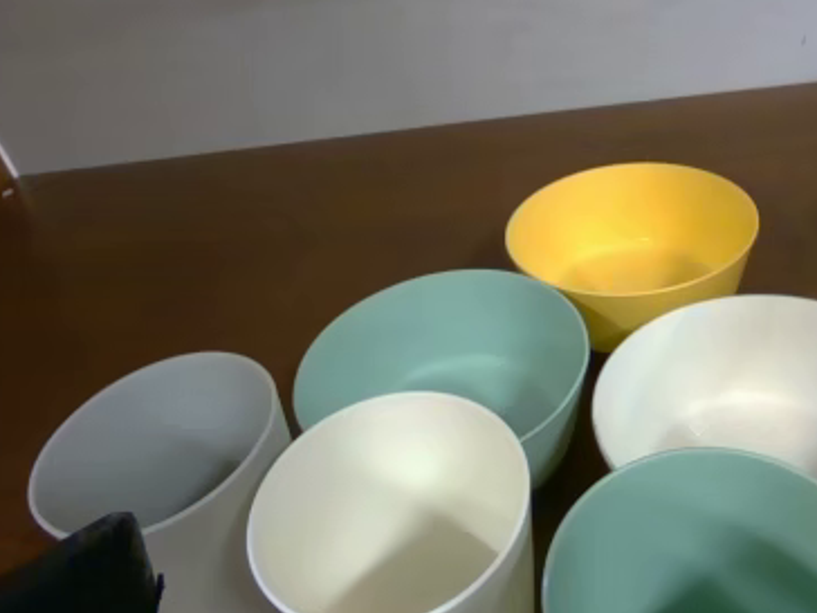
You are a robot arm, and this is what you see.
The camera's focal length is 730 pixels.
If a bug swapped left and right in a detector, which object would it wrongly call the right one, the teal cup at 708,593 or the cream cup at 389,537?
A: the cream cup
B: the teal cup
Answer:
A
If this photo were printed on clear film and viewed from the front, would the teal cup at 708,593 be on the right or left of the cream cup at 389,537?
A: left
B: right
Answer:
B
